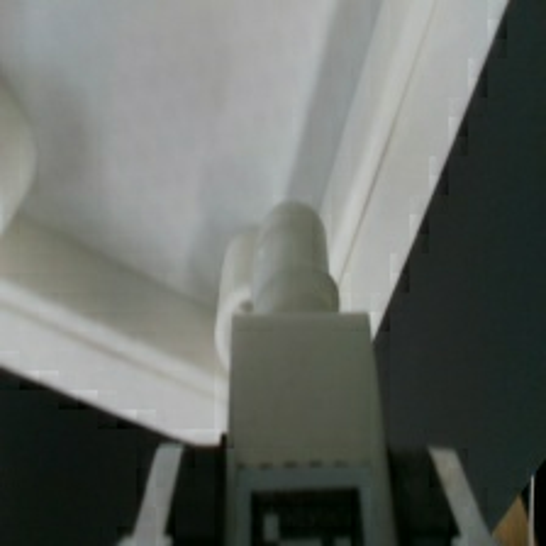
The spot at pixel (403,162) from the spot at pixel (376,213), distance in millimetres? 14 mm.
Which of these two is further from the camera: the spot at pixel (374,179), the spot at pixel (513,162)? The spot at pixel (513,162).
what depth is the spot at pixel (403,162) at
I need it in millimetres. 132 mm.
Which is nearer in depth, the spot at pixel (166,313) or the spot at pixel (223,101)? The spot at pixel (223,101).
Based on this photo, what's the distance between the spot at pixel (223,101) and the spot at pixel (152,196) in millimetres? 39 mm.
